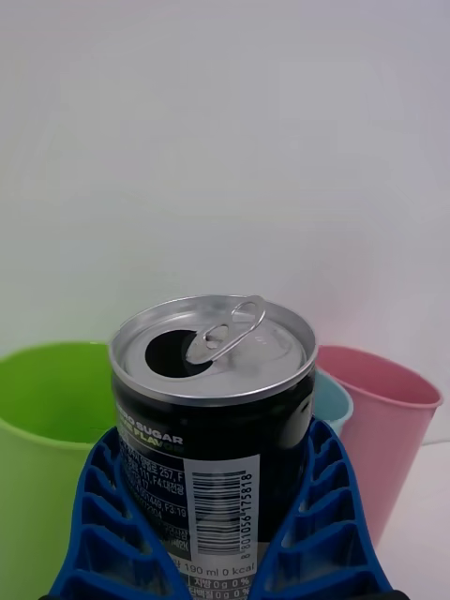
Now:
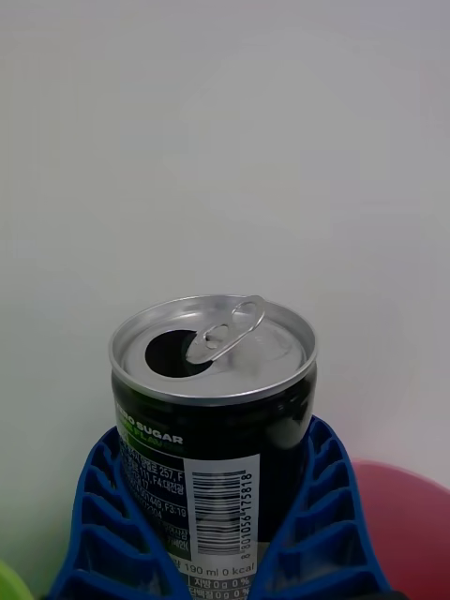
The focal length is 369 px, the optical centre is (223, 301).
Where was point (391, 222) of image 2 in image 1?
[348, 193]
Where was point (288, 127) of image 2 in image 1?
[291, 136]
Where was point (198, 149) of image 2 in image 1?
[245, 146]
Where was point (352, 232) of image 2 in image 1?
[326, 197]
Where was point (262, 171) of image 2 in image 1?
[278, 159]
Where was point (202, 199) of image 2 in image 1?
[246, 173]
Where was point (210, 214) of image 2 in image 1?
[250, 181]
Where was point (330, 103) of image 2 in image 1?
[314, 123]
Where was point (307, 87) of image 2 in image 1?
[301, 115]
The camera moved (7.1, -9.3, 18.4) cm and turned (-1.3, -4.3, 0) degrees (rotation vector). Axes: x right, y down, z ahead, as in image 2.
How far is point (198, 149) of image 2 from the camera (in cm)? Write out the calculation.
In image 1: (245, 146)
Lens distortion: small
Corrected for the turn = (245, 146) rotated by (1.3, 4.3, 0) degrees = (273, 135)
Shift in x = 273 - 198 = 75 px
Pixels from centre = 273 - 223 = 50 px
Depth = (focal length * move right - pixels from centre * move ahead) / shift = (369 * 7.1 - 50 * 18.4) / 75 = (2619.9 - 920) / 75 = 1699.9 / 75 = 22.7 cm
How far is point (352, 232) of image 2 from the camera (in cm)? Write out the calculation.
In image 1: (326, 197)
Lens distortion: small
Corrected for the turn = (326, 197) rotated by (1.3, 4.3, 0) degrees = (357, 185)
Shift in y = 185 - 232 = -47 px
Pixels from centre = 185 - 301 = -116 px
Depth = (focal length * move down - pixels from centre * move ahead) / shift = (369 * (-9.3) - (-116) * 18.4) / (-47) = (-3431.7 - (-2134.4)) / (-47) = -1297.3 / (-47) = 27.6 cm
